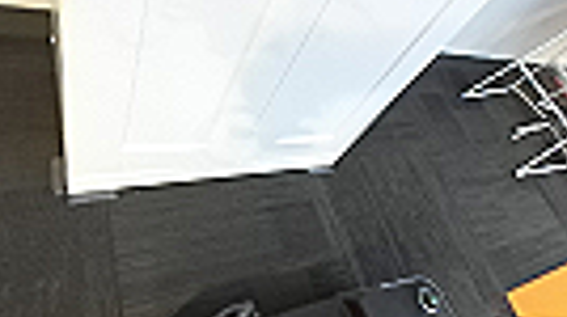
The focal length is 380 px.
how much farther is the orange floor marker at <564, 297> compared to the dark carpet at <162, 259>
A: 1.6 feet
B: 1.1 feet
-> A: 1.6 feet
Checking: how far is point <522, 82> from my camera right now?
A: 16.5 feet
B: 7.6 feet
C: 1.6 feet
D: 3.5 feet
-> B: 7.6 feet
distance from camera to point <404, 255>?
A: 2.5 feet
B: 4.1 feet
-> B: 4.1 feet
